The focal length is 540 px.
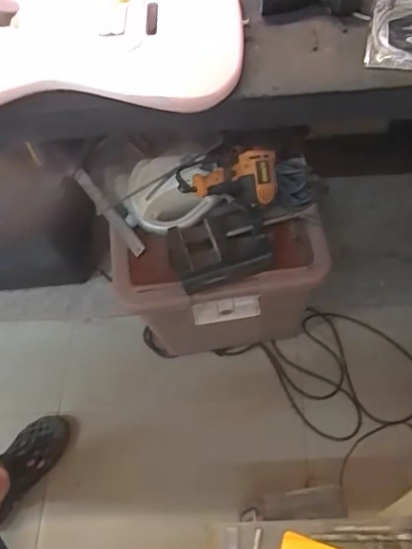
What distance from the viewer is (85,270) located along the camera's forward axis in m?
1.44

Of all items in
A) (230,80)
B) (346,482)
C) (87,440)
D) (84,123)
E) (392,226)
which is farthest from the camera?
(392,226)

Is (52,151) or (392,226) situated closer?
(52,151)

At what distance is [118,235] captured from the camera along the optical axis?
1068 mm

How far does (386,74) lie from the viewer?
0.75m

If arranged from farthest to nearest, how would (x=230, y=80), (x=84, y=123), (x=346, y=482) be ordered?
(x=346, y=482) > (x=84, y=123) > (x=230, y=80)

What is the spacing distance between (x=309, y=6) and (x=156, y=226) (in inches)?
19.39

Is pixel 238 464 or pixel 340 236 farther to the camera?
pixel 340 236

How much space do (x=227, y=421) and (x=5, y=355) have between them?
0.62 meters

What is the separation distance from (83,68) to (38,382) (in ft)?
2.93

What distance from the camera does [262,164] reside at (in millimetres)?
1055

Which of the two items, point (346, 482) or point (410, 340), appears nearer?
point (346, 482)

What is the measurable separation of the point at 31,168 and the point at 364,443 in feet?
3.10

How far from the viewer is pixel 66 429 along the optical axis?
4.103 ft

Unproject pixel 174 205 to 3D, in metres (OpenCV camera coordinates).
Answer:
(-0.062, -0.137, 1.069)

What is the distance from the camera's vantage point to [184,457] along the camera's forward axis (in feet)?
4.11

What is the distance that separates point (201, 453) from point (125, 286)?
18.53 inches

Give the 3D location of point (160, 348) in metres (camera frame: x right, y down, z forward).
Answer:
(-0.117, 0.191, 1.387)

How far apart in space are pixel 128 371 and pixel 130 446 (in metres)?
0.19

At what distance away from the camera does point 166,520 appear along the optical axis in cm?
119.8

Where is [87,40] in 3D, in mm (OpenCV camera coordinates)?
(-174, -342, 788)

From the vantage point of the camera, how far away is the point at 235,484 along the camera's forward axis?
1.21 meters

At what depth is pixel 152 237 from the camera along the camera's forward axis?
1.08 m
